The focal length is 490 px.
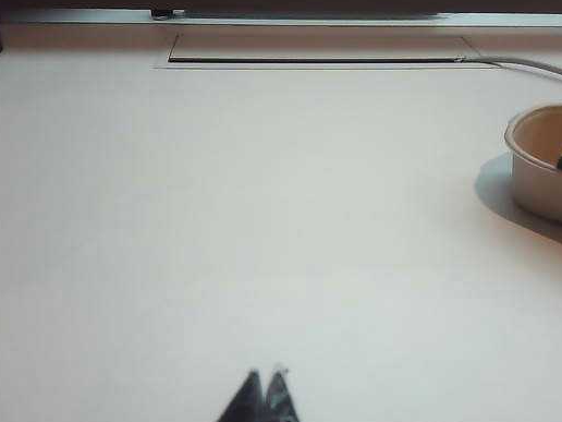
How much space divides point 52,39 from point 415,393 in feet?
1.977

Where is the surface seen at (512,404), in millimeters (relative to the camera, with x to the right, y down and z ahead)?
(109, 91, 231)

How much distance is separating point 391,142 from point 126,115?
0.244 meters

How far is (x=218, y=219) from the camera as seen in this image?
0.343m

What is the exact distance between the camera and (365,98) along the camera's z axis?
0.499 m

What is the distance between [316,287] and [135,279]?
106 mm

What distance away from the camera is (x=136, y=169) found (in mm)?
394

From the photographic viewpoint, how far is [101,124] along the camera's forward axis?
0.453m

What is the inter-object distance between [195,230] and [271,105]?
19.6 cm

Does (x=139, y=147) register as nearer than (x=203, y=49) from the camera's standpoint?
Yes

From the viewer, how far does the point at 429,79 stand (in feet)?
1.769

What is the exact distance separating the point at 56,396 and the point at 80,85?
14.39 inches

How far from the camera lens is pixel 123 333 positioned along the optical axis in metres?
0.269

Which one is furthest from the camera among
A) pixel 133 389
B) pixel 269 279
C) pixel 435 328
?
pixel 269 279

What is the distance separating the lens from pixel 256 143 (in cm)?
42.5

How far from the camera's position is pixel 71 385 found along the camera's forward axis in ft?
0.804

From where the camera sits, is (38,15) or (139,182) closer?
(139,182)

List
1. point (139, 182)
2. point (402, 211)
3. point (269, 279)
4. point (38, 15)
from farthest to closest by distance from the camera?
1. point (38, 15)
2. point (139, 182)
3. point (402, 211)
4. point (269, 279)

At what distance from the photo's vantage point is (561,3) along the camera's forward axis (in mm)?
645

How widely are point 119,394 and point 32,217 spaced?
162mm

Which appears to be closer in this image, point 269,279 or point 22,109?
point 269,279

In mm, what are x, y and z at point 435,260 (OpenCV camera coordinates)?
(98, 31, 309)

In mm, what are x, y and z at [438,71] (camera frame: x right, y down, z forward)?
(182, -161, 557)
